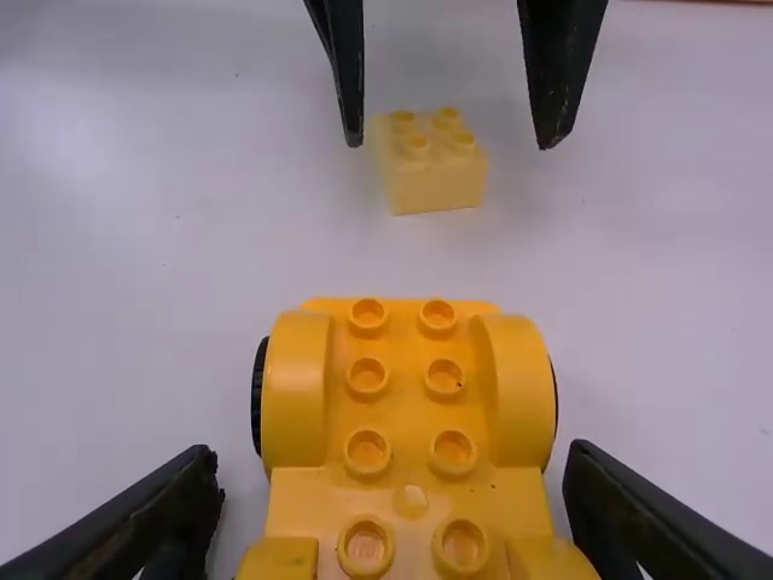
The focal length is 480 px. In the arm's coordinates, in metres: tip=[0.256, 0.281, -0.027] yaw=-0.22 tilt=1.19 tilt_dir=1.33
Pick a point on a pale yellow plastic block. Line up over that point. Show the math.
Pale yellow plastic block: at (429, 181)
Going straight down, the gripper lands at: (391, 469)
Offset right in the picture ≈ 0.013 m
Offset up in the picture ≈ 0.100 m
Picture right, in the arm's axes = (cos(yaw), sin(yaw)) = (cos(-0.22), sin(-0.22)) = (0.976, -0.218)
Picture up, in the arm's axes = (-sin(yaw), cos(yaw)) = (0.218, 0.976)
Move = offset right × picture right + offset up × picture up = 0.013 × (0.976, -0.218) + 0.100 × (0.218, 0.976) = (0.034, 0.095) m
Goal = tip + move = (0.256, 0.281) + (0.034, 0.095) = (0.290, 0.376) m
Distance to move = √(0.034² + 0.095²) = 0.101 m
Already lined up (within 0.02 m)? 0.101 ≥ 0.02, so no
